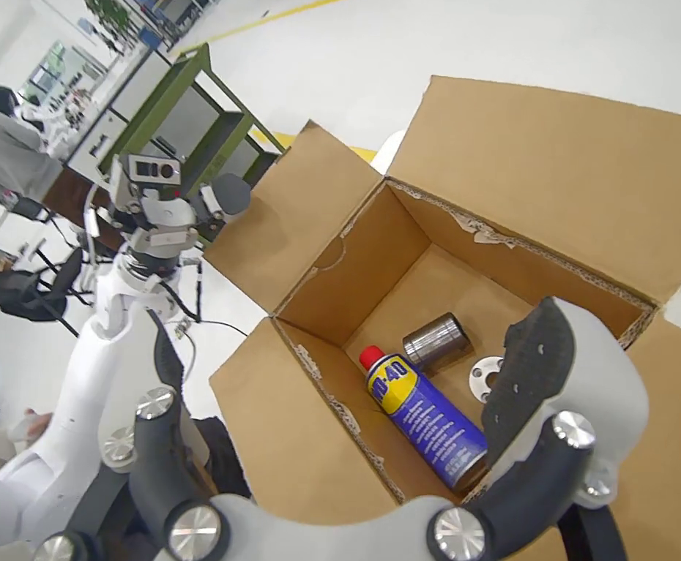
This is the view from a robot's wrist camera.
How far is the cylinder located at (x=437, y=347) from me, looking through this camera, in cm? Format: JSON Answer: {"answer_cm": 42.5}
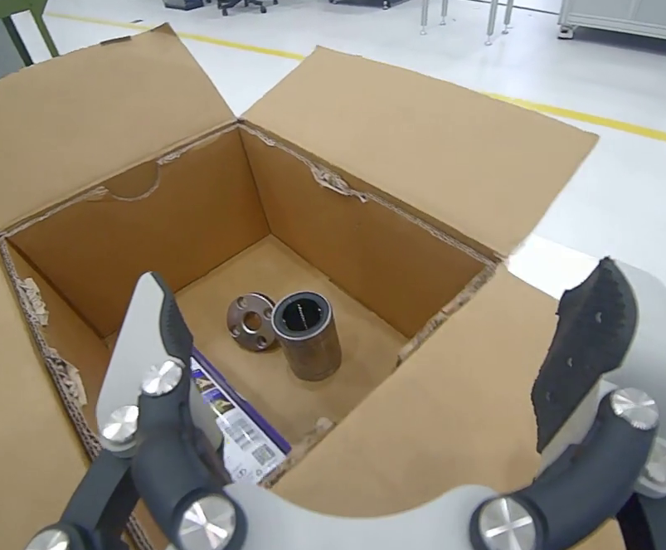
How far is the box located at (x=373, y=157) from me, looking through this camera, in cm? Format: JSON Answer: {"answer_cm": 31.4}
